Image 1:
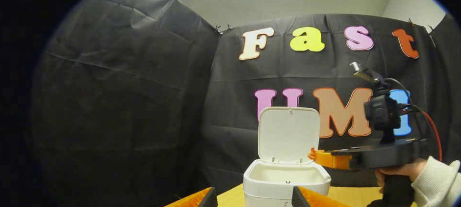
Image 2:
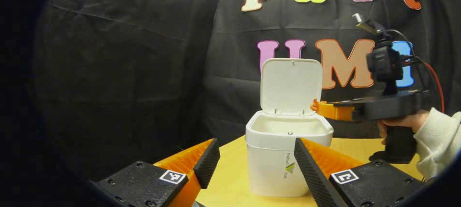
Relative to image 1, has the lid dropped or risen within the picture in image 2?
risen

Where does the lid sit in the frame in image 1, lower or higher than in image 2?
lower

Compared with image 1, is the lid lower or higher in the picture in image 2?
higher

